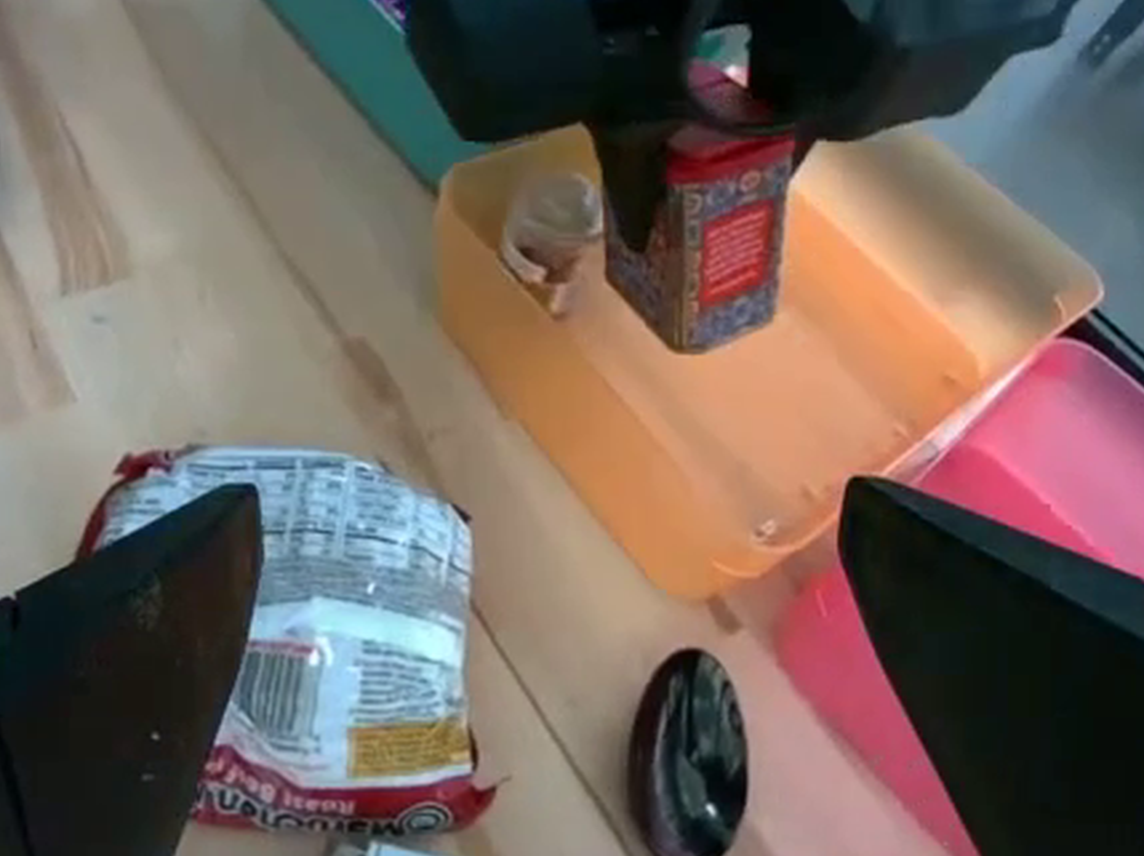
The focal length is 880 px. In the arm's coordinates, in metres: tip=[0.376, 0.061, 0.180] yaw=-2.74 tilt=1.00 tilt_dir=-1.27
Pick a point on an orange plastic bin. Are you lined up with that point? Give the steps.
Orange plastic bin: at (852, 452)
Going straight down, the gripper lands at: (439, 799)
Offset right in the image ≈ 0.180 m
Offset up in the image ≈ 0.154 m
Image right, in the arm's axes = (cos(yaw), sin(yaw)) = (cos(-2.74), sin(-2.74)) = (-0.920, -0.391)
Image up, in the arm's axes = (-sin(yaw), cos(yaw)) = (0.391, -0.920)
Move = offset right × image right + offset up × image up = 0.180 × (-0.920, -0.391) + 0.154 × (0.391, -0.920) = (-0.105, -0.212) m
Target = tip + move = (0.376, 0.061) + (-0.105, -0.212) = (0.271, -0.151) m
Distance to move = √((-0.105)² + (-0.212)²) = 0.237 m
Lined up (within 0.02 m)? 0.237 ≥ 0.02, so no
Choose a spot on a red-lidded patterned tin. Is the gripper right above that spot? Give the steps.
Red-lidded patterned tin: at (713, 233)
Going straight down, the gripper lands at: (439, 799)
Offset right in the image ≈ 0.076 m
Offset up in the image ≈ 0.160 m
Image right, in the arm's axes = (cos(yaw), sin(yaw)) = (cos(-2.74), sin(-2.74)) = (-0.920, -0.391)
Image up, in the arm's axes = (-sin(yaw), cos(yaw)) = (0.391, -0.920)
Move = offset right × image right + offset up × image up = 0.076 × (-0.920, -0.391) + 0.160 × (0.391, -0.920) = (-0.007, -0.177) m
Target = tip + move = (0.376, 0.061) + (-0.007, -0.177) = (0.369, -0.116) m
Distance to move = √((-0.007)² + (-0.177)²) = 0.177 m
Lined up (within 0.02 m)? 0.177 ≥ 0.02, so no
